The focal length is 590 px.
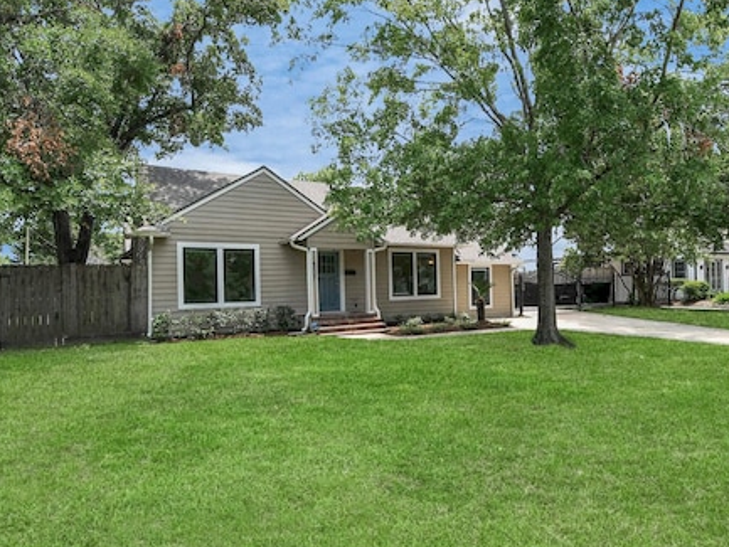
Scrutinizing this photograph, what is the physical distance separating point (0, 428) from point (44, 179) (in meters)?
6.69

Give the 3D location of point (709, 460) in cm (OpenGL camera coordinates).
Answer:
(274, -148, -439)

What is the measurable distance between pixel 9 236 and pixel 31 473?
740 centimetres

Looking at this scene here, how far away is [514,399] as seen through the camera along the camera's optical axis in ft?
21.6

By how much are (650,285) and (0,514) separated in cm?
2440

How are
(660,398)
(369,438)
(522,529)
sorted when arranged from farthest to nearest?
(660,398)
(369,438)
(522,529)

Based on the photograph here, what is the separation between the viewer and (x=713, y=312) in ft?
61.0

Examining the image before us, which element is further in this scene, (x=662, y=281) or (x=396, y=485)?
(x=662, y=281)

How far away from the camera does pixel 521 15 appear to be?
10173mm

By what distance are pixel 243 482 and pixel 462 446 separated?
1.82 meters

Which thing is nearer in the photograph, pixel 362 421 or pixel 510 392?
pixel 362 421

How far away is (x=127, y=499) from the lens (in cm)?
414

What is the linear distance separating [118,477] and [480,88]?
1017cm

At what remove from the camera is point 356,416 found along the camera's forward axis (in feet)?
19.9

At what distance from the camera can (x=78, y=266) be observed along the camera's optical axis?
13.7 meters

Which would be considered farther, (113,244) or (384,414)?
(113,244)

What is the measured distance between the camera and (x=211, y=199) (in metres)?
14.9

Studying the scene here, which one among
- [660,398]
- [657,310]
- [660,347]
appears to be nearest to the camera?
[660,398]

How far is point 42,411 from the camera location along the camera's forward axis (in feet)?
21.7

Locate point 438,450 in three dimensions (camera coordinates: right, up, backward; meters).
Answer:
(0.64, -1.50, -4.92)

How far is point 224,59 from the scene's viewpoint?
16.9m

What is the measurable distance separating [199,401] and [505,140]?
24.1ft

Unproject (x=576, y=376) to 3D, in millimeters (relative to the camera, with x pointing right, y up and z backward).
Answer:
(2897, -1401, -7749)
